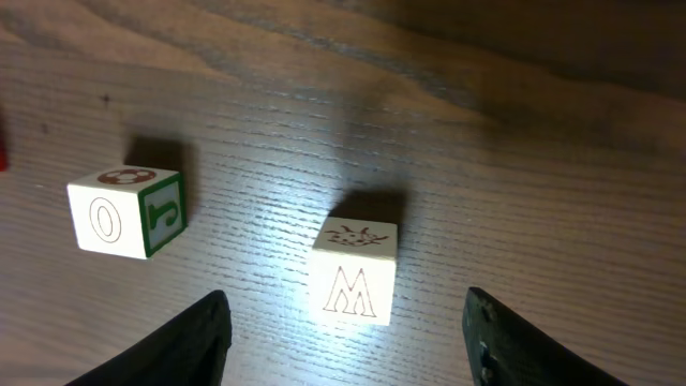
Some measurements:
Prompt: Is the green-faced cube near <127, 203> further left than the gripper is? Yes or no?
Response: yes

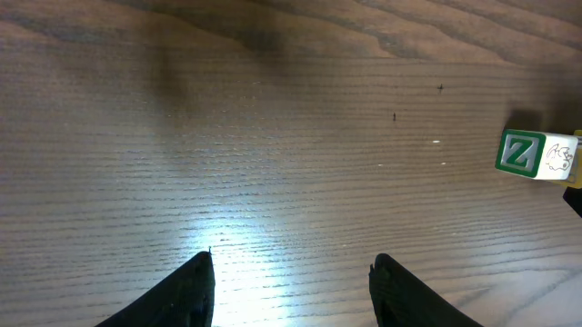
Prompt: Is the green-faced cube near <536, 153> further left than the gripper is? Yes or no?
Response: no

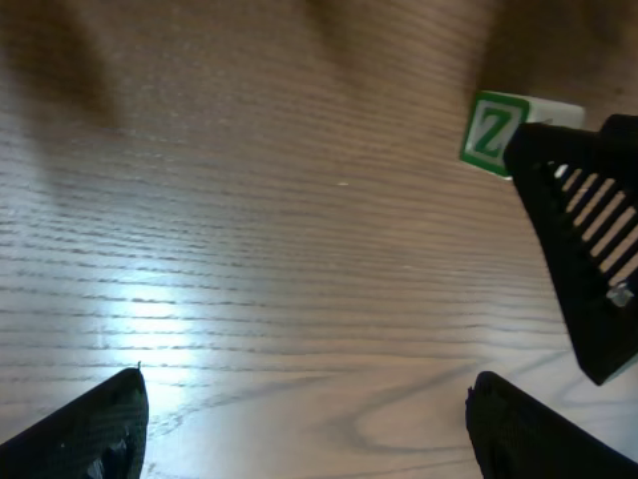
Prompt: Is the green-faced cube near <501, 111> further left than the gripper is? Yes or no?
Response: no

